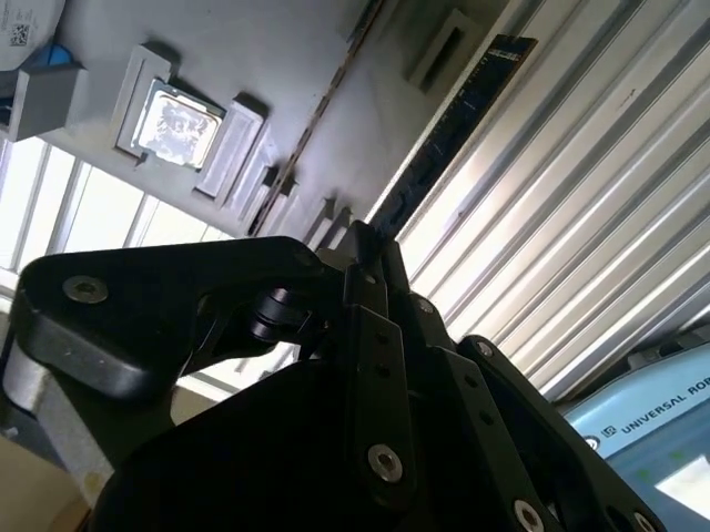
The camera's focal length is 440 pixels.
Measured from the camera, the surface at <574, 431> is 3.7 in away.
Measured from the camera, the surface at <707, 367> is 10.6 in away.
Measured from the camera, the surface at <144, 108> is 8.2 in away.
